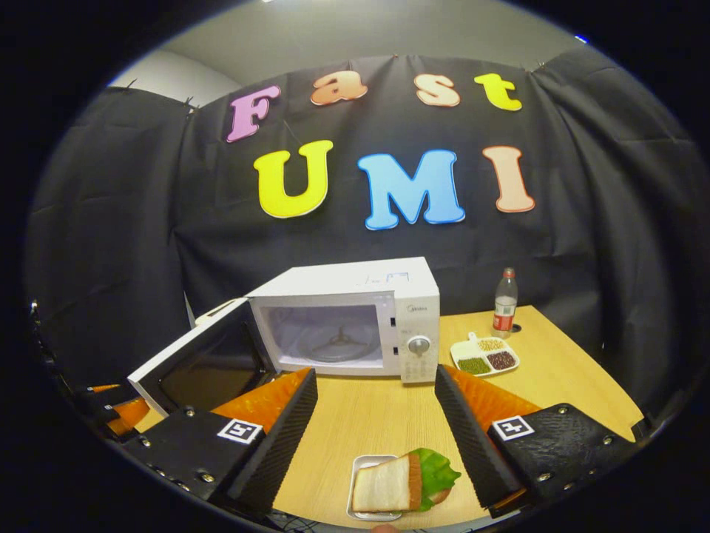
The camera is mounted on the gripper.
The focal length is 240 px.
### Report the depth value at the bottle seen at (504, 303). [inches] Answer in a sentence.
The camera sees the bottle seen at (504, 303) at a depth of 21.2 in.

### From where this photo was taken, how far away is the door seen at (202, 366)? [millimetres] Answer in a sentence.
From the lens, the door seen at (202, 366) is about 289 mm away.

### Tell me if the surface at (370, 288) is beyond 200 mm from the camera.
yes

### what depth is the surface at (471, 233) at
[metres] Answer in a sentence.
The depth of the surface at (471, 233) is 0.734 m.

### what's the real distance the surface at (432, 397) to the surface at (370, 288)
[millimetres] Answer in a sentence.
Between the surface at (432, 397) and the surface at (370, 288), the distance is 292 mm.

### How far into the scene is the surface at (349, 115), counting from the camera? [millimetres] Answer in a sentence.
From the viewpoint of this photo, the surface at (349, 115) is 739 mm away.

